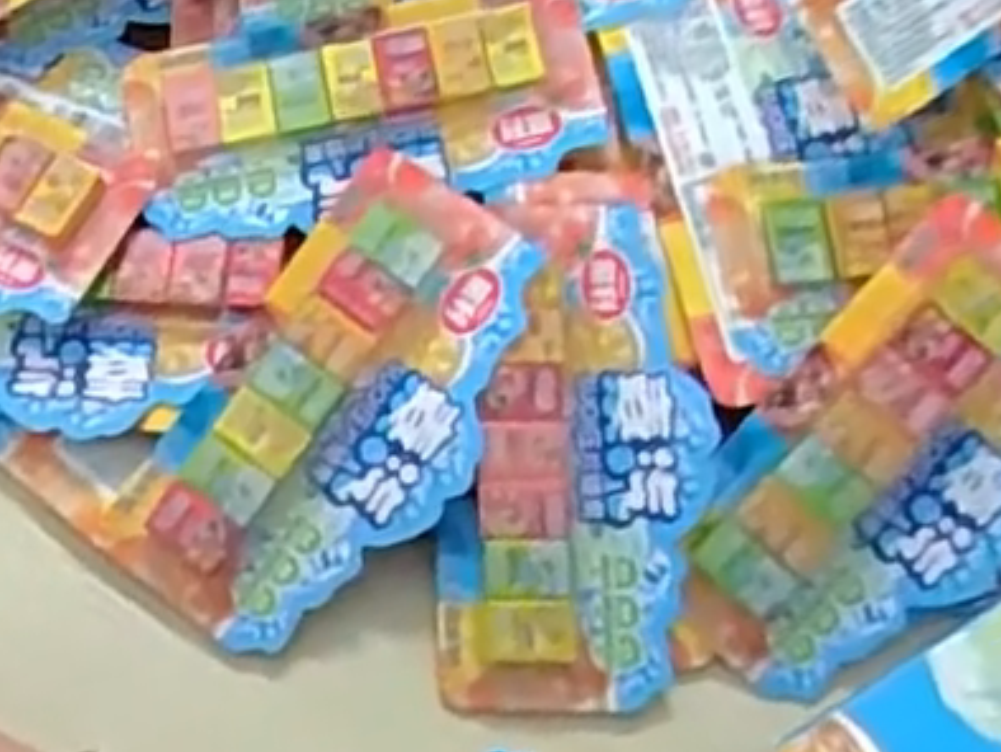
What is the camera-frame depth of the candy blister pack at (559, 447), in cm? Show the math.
Edge pixels: (624, 179), (521, 715)
True span parallel to the image plane ≈ 15.9 cm
Span in pixels = √((624 - 521)² + (715 - 179)²) = 546 px
Focal length ≈ 1450 px
Depth = focal length × true span / span in pixels = 1450 × 15.9 / 546 = 42.2 cm
